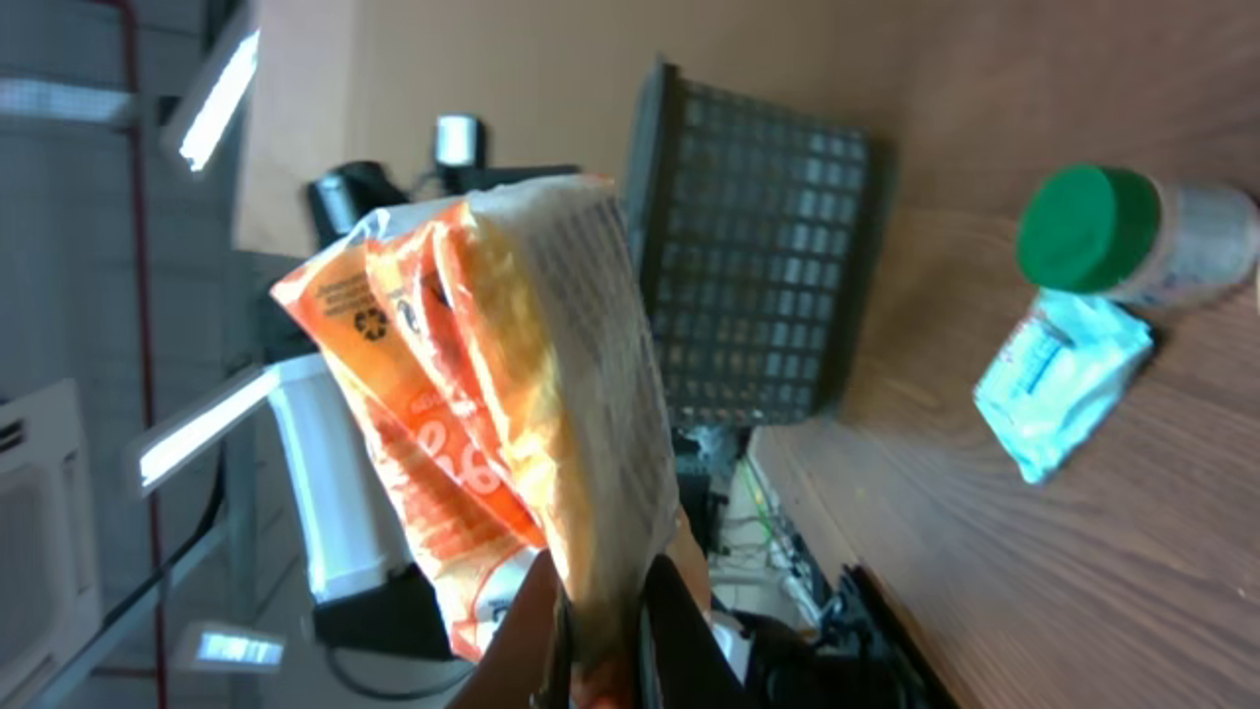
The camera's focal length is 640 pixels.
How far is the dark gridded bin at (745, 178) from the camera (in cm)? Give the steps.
Physical size ≈ 35.4 cm
Edges: (690, 424), (760, 102)
Size in pixels = √((760 - 690)² + (424 - 102)²) = 330 px
Depth = focal length × physical size / size in pixels = 640 × 35.4 / 330 = 68.7 cm
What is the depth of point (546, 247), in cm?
8.2
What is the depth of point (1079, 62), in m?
0.445
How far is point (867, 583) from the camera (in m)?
0.622
